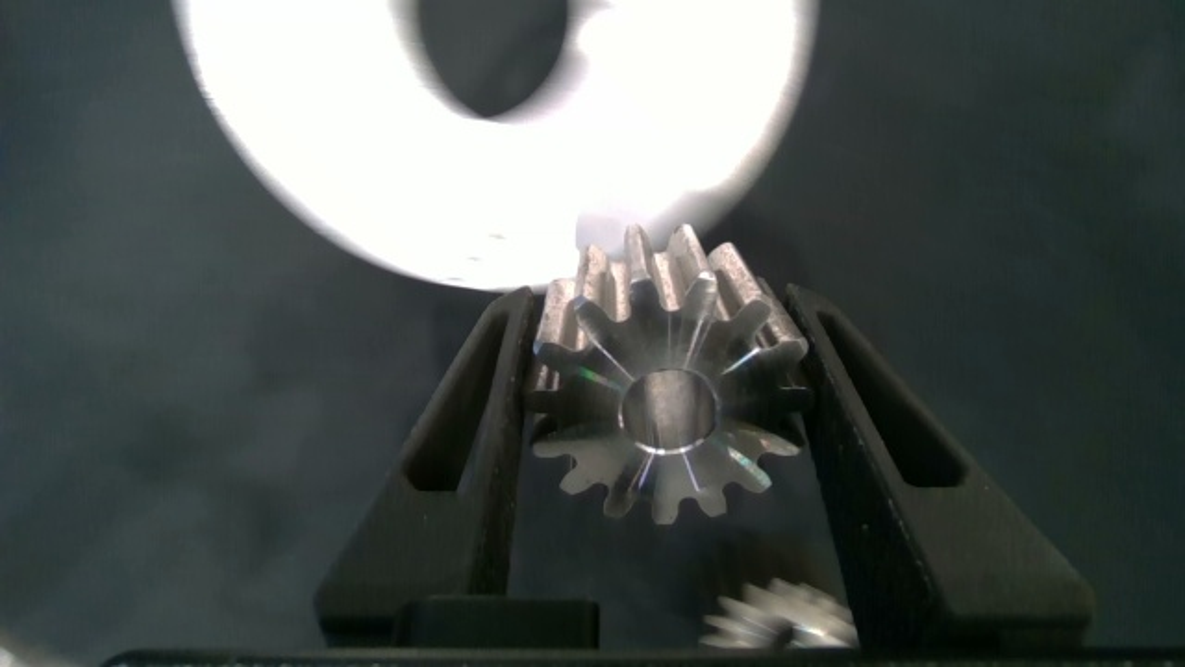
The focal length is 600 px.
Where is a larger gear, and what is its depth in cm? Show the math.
Location: (669, 391)
Endpoints: (668, 249), (668, 523)
Size in the image = 523 - 249 = 274 px
Real size ≈ 5.1 cm
Depth = focal length · real size / size in the image = 600 · 5.1 / 274 = 11.2 cm
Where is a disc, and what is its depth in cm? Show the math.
Location: (467, 197)
Endpoints: (236, 145), (773, 145)
Size in the image = 773 - 236 = 537 px
Real size ≈ 14.0 cm
Depth = focal length · real size / size in the image = 600 · 14.0 / 537 = 15.6 cm
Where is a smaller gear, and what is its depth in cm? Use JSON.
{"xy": [787, 617], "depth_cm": 18.2}
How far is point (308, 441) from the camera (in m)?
0.19
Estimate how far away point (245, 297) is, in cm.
17.2
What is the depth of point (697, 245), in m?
0.11
